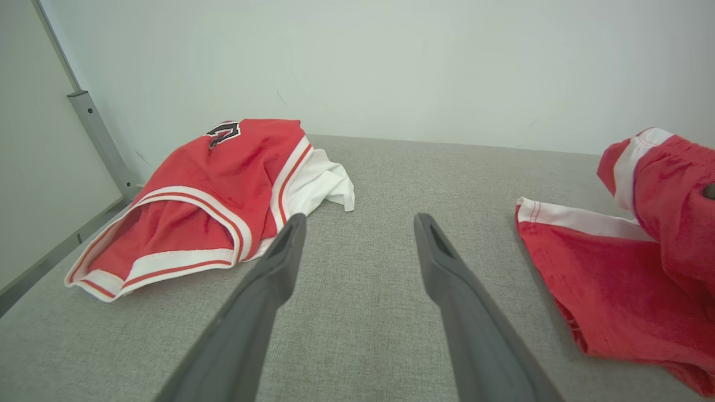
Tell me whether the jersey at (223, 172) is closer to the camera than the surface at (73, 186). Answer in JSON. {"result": true}
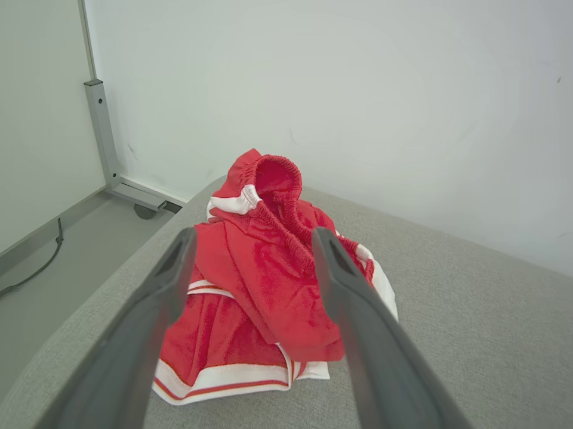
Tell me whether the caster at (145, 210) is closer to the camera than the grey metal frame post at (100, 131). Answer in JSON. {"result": false}
